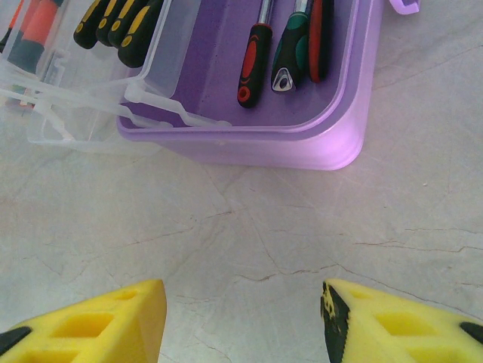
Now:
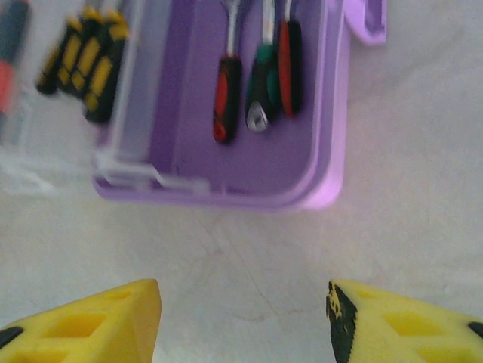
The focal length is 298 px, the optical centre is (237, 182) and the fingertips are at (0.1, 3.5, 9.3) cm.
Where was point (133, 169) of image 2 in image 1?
[159, 100]
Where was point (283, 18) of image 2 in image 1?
out of view
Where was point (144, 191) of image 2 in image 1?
[166, 129]
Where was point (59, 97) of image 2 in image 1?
[97, 52]
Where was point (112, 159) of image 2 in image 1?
[140, 88]
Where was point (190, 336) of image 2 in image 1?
[191, 294]
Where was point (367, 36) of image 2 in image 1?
[400, 4]
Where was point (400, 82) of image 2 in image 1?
[430, 52]
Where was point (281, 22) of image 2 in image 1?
out of view
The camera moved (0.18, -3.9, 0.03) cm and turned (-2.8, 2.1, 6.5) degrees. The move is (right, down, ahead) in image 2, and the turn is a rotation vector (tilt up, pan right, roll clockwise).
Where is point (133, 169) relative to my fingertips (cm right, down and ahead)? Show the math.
Same point in image 1: (159, 100)
Lens distortion: small
With the camera's turn undone = (159, 100) rotated by (2.8, -2.1, -6.5) degrees = (136, 93)
Parallax in y = 93 - 169 = -76 px
Pixels from centre = 93 - 182 = -89 px
Depth = (focal length * move down - pixels from centre * move ahead) / parallax = (298 * (-3.9) - (-89) * 0.03) / (-76) = (-1162.2 - (-2.67)) / (-76) = -1159.53 / (-76) = 15.3 cm
Right of the camera = (x - centre x) * depth / focal length = (133 - 237) * 15.3 / 298 = -5.3 cm
Down from the camera = (y - centre y) * depth / focal length = (169 - 182) * 15.3 / 298 = -0.7 cm
Offset = (right, down, depth) - fingertips = (-5.3, -0.7, 15.3) - (0.1, 3.5, 9.3) = (-5.4, -4.2, 6.0) cm
Between the fingers? no
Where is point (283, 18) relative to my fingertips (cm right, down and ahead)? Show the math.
Same point in image 1: out of view, so can't triangulate
Estimated depth: about 20.0 cm
Right of the camera = (x - centre x) * depth / focal length = (283 - 237) * 20.0 / 298 = 3.1 cm
Down from the camera = (y - centre y) * depth / focal length = (18 - 182) * 20.0 / 298 = -11.0 cm
Offset = (right, down, depth) - fingertips = (3.1, -11.0, 20.0) - (0.1, 3.5, 9.3) = (3.0, -14.5, 10.7) cm
Between the fingers? no
